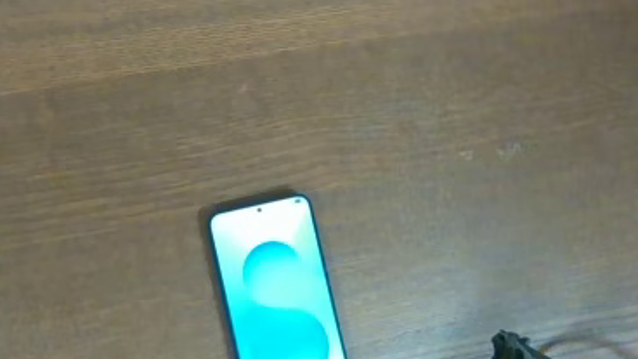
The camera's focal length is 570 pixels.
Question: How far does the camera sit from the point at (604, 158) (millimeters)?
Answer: Estimated at 500mm.

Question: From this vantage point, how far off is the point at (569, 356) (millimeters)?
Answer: Roughly 469mm.

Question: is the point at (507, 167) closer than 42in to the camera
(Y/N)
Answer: Y

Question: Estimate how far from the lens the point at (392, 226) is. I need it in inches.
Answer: I'd estimate 17.1in.

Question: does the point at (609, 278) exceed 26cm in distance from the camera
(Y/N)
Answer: Y

